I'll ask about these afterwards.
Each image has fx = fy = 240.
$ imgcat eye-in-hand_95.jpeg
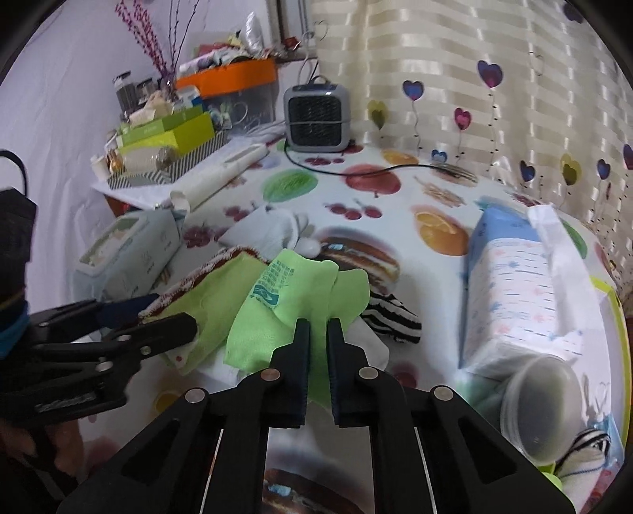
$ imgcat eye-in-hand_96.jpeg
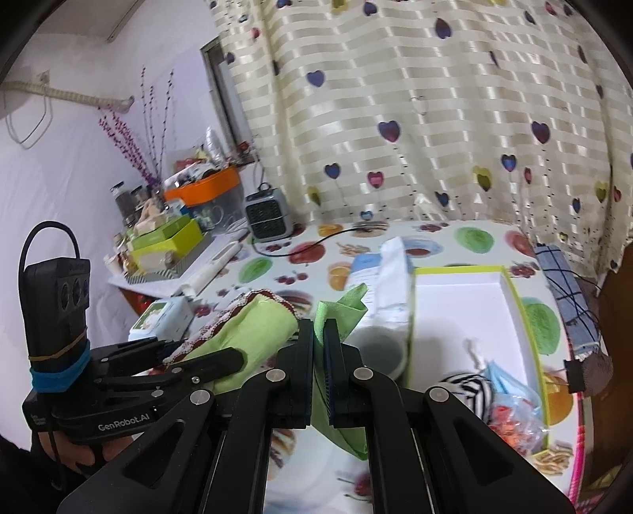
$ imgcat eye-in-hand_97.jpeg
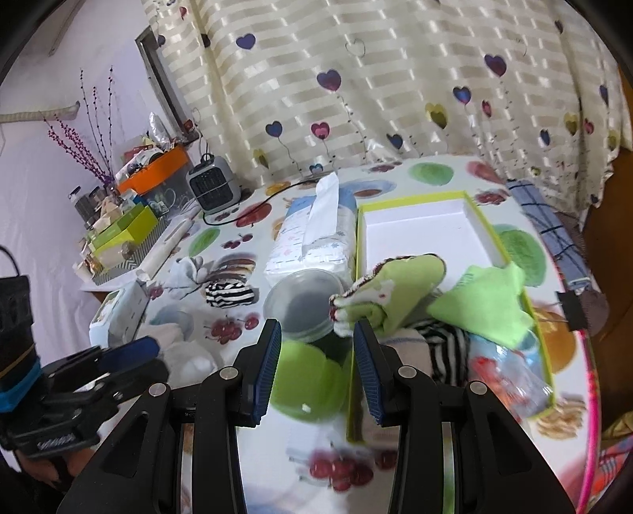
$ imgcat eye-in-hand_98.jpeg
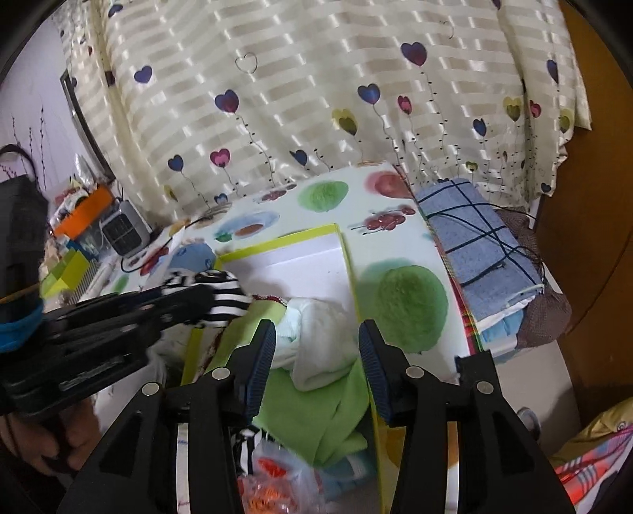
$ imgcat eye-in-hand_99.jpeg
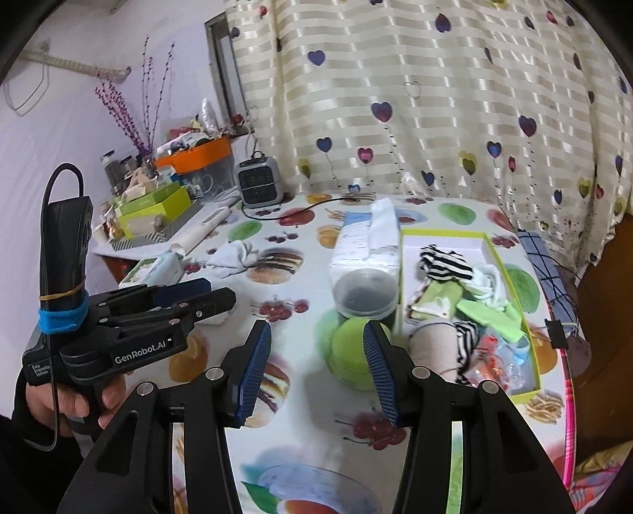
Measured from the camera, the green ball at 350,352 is 0.192 metres away.
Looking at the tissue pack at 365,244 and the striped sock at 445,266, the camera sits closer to the striped sock.
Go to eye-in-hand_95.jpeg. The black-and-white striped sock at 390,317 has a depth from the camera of 0.168 metres.
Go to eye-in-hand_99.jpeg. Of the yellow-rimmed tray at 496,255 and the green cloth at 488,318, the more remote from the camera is the yellow-rimmed tray.
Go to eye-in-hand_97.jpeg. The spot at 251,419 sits 0.065 metres from the camera.
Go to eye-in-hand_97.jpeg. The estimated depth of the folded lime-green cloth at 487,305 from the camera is 0.149 metres.
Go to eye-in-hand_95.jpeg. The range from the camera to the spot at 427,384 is 0.145 metres.
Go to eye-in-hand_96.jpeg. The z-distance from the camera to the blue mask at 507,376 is 0.164 metres.
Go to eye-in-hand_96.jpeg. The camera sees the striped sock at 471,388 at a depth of 0.172 metres.
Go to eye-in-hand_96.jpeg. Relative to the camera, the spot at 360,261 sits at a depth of 0.350 metres.
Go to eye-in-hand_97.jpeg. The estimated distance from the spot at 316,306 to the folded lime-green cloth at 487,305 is 0.134 metres.
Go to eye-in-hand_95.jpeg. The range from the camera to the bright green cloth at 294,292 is 0.135 metres.
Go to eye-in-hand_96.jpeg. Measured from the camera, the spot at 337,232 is 0.596 metres away.
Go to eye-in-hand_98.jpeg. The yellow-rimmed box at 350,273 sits 0.204 metres from the camera.
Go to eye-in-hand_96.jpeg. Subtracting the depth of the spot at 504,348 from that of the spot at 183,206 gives 0.551 metres.
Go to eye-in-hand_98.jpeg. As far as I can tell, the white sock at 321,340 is 0.153 metres from the camera.
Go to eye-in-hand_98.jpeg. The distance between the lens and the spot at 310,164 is 0.550 metres.
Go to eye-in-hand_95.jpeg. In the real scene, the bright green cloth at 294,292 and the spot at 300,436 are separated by 0.096 metres, point to point.
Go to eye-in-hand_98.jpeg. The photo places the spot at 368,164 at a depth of 0.409 metres.
